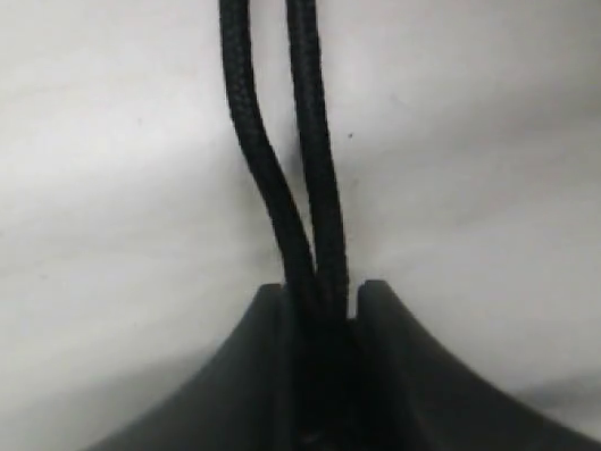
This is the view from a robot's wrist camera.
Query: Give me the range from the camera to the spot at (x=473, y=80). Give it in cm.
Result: 13.9 cm.
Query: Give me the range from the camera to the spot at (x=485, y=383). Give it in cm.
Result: 7.7 cm.
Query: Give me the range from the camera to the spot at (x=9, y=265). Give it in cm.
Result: 14.5 cm.
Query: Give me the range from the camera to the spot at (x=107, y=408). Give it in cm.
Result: 14.9 cm.
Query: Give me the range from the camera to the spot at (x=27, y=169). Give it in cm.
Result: 14.2 cm.
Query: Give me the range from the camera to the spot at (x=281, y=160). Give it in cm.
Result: 13.9 cm.
